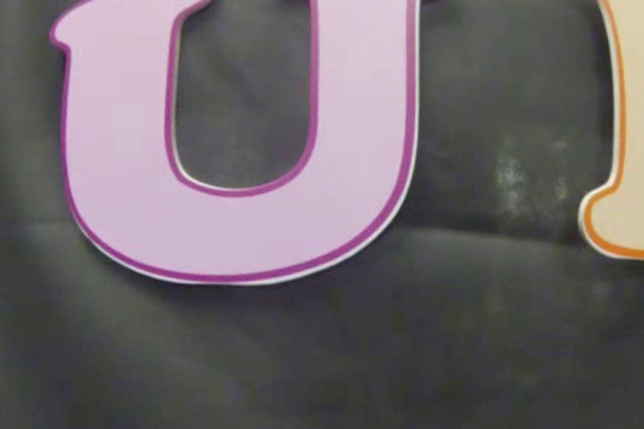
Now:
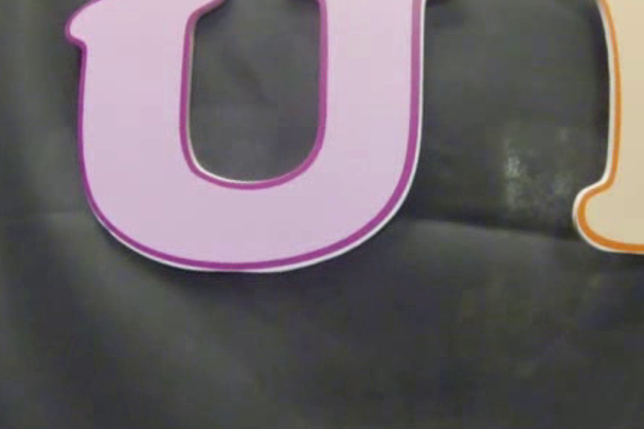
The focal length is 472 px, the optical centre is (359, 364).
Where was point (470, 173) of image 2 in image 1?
[468, 177]
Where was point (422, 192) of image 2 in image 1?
[419, 197]
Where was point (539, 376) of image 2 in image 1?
[543, 389]
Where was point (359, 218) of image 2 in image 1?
[354, 225]
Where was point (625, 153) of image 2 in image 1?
[631, 154]
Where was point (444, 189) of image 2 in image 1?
[441, 194]
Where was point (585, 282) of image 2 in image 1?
[590, 290]
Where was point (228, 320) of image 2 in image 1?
[217, 333]
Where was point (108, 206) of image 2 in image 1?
[92, 216]
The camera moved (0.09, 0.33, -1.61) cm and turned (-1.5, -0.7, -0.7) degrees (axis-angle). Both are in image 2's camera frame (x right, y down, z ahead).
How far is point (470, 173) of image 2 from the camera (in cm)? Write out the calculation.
Same point in image 1: (468, 177)
Lens distortion: too large to triangulate
Depth by eye ≈ 28.1 cm
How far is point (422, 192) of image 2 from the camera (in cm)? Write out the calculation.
Same point in image 1: (419, 197)
Lens distortion: too large to triangulate
Depth by eye ≈ 29.1 cm
